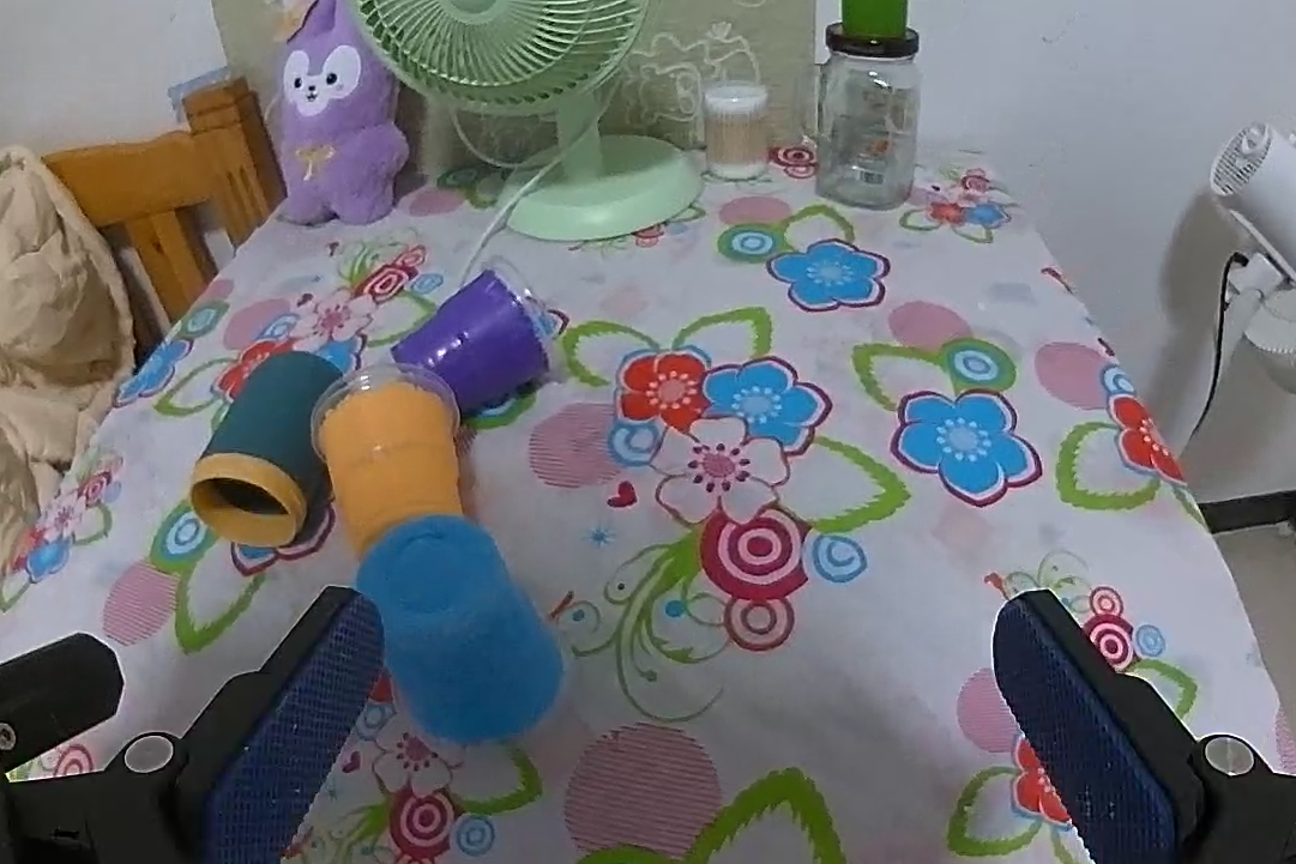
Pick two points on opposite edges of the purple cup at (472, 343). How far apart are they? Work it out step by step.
Actual size: about 6.5 cm
Edges: (440, 306), (517, 395)
Size in the image = sqrt((517 - 440)^2 + (395 - 306)^2) = 118 px
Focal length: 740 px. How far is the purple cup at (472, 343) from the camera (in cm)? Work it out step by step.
Distance from the camera = focal length * actual size / size in the image = 740 * 6.5 / 118 = 40.8 cm
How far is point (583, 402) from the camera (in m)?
0.417
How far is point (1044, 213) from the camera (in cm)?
72.2
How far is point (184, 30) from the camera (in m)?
0.585
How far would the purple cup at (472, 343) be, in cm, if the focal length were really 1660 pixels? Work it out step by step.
Distance from the camera = focal length * actual size / size in the image = 1660 * 6.5 / 118 = 91.4 cm
